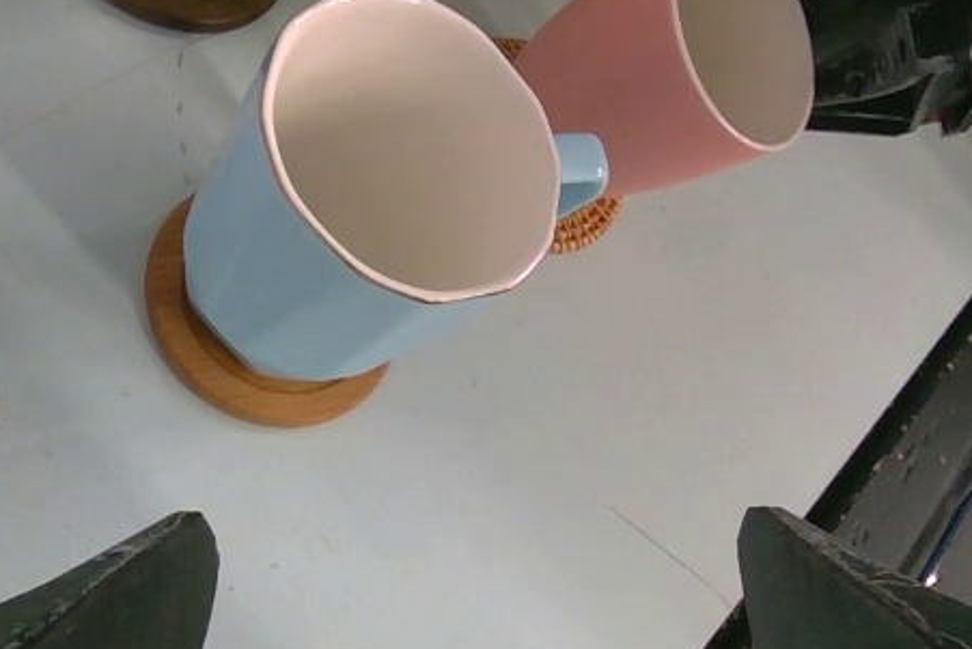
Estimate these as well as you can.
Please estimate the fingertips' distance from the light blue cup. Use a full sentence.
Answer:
The distance from the fingertips to the light blue cup is 15 cm.
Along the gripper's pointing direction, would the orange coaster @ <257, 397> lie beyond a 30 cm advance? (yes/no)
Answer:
no
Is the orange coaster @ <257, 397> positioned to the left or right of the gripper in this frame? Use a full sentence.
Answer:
The orange coaster @ <257, 397> is positioned to the gripper's left.
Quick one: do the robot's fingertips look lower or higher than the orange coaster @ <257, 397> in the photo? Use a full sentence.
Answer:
In the photo, the robot's fingertips appear lower than the orange coaster @ <257, 397>.
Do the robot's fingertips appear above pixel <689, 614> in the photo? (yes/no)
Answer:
Yes.
